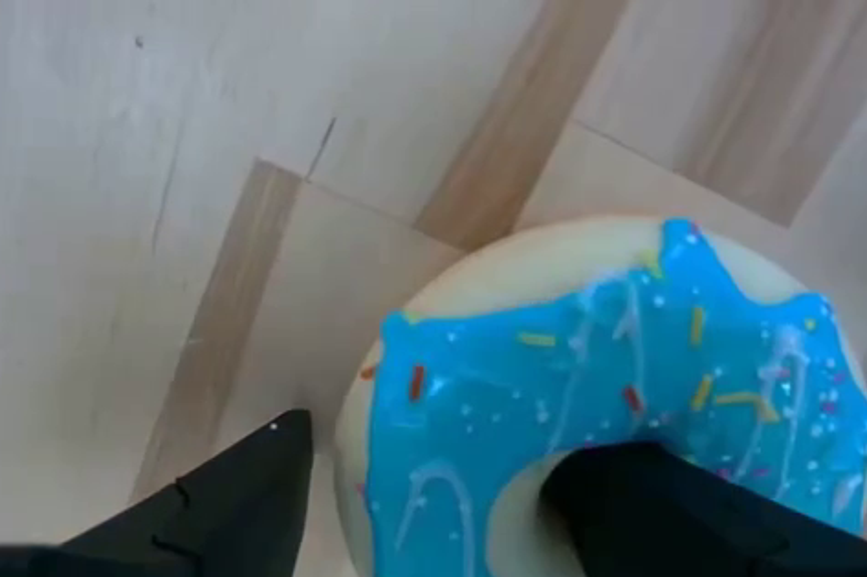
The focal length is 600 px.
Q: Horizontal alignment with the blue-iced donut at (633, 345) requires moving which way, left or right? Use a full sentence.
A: Compared with the jaws, the blue-iced donut at (633, 345) is off to the right.
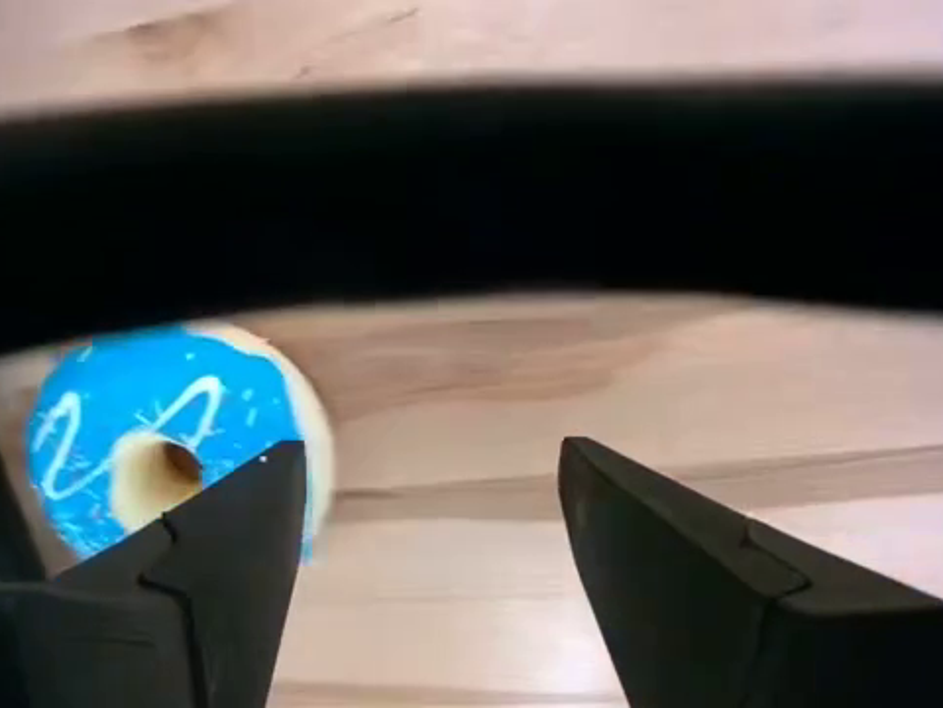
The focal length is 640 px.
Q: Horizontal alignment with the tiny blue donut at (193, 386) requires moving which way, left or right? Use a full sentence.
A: Compared with the jaws, the tiny blue donut at (193, 386) is off to the left.
